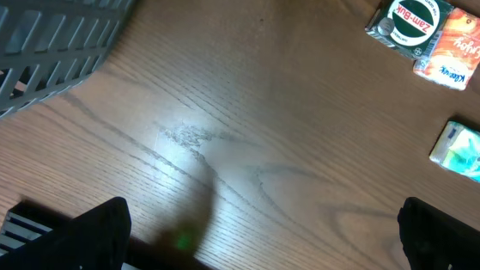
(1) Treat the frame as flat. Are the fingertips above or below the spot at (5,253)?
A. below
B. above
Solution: B.
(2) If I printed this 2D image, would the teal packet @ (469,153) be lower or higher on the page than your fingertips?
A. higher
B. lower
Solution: A.
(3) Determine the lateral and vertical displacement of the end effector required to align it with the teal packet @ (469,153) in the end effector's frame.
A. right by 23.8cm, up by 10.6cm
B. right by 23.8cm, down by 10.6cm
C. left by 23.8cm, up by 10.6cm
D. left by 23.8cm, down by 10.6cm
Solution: B.
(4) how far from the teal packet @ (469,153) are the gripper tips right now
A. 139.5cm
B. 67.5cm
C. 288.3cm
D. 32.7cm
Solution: D.
